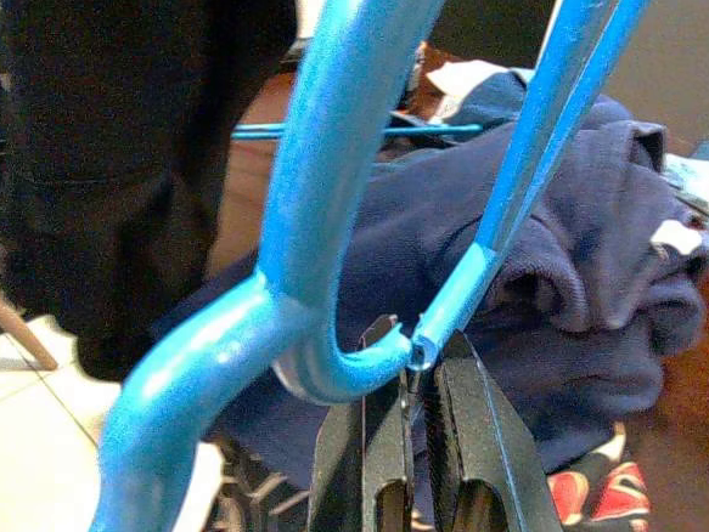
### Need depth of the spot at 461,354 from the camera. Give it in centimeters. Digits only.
8.6

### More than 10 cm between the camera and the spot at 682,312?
Yes

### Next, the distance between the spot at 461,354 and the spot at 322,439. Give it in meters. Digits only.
0.029

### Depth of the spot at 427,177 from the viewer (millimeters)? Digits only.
265

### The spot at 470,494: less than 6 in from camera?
Yes

